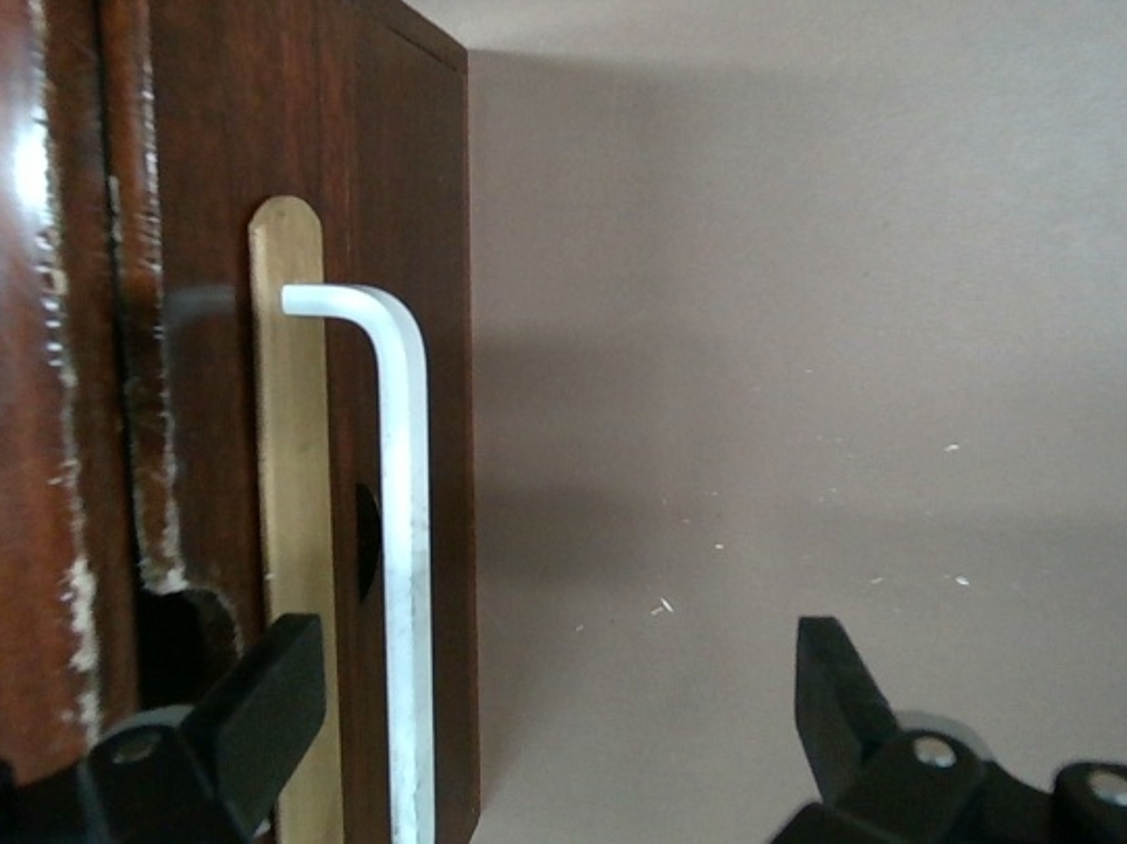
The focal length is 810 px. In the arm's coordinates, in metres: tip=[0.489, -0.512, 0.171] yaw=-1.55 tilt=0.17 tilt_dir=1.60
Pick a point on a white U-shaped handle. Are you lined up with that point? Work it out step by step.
White U-shaped handle: pixel (387, 323)
Spot straight below the gripper: (656, 464)
Error right in the picture ≈ -0.044 m
Error up in the picture ≈ 0.068 m
Picture right, in the arm's axes = (cos(yaw), sin(yaw)) = (cos(-1.55), sin(-1.55)) = (0.021, -1.000)
Picture up, in the arm's axes = (-sin(yaw), cos(yaw)) = (1.000, 0.021)
Move = error right × picture right + error up × picture up = -0.044 × (0.021, -1.000) + 0.068 × (1.000, 0.021) = (0.067, 0.045) m
New position = tip + move = (0.489, -0.512) + (0.067, 0.045) = (0.556, -0.467) m
Length of the move = √(0.067² + 0.045²) = 0.081 m
Lined up (within 0.02 m)? 0.081 ≥ 0.02, so no
